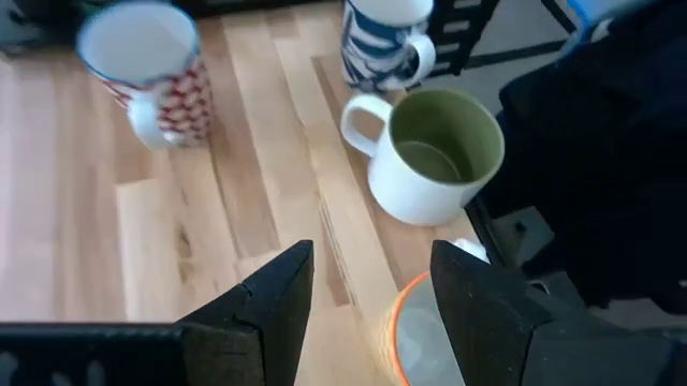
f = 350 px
Which is farther from the robot gripper's fingertips: the handle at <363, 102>, or the blue mug at <388, 47>?
blue mug

In the photo, does the olive-lined white mug at <435, 153> sit to the right or to the left of the fingertips?
right

To reach the blue mug at <388, 47> in this image, which way should the olive-lined white mug at <435, 153> go vertically?
up

